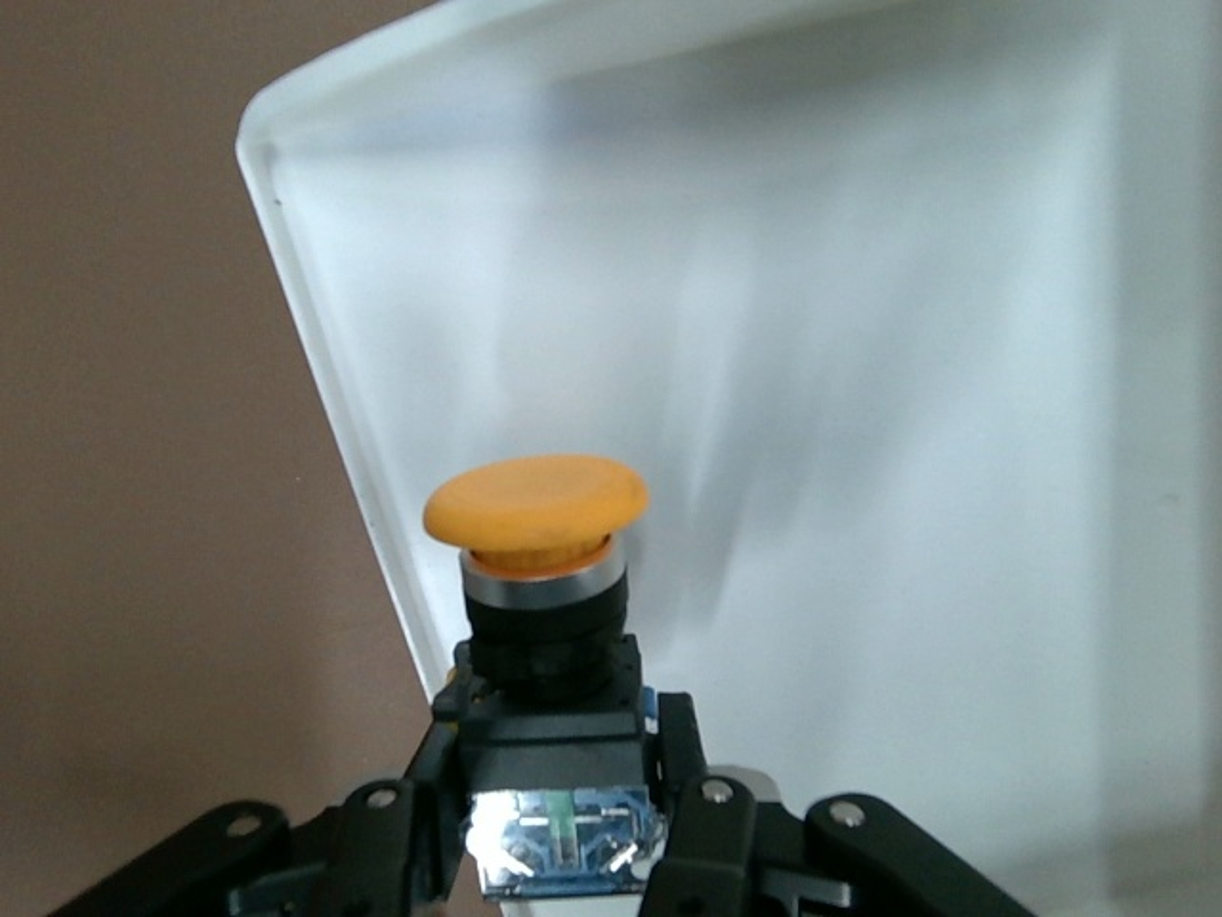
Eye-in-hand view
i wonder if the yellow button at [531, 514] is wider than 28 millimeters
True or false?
true
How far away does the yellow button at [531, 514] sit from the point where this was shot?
Looks like 135 millimeters.
